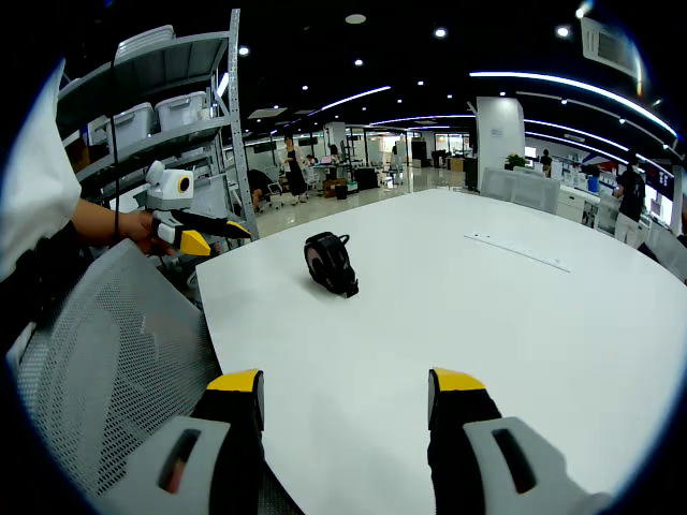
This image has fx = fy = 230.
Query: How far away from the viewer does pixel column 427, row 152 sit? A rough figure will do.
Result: 5321mm
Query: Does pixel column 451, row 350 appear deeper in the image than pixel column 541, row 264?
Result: no
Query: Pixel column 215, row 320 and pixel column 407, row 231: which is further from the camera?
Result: pixel column 407, row 231
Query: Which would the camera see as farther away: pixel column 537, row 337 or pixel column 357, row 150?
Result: pixel column 357, row 150
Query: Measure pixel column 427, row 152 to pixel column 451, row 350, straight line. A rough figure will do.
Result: 6320mm
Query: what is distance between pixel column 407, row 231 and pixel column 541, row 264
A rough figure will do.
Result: 352mm
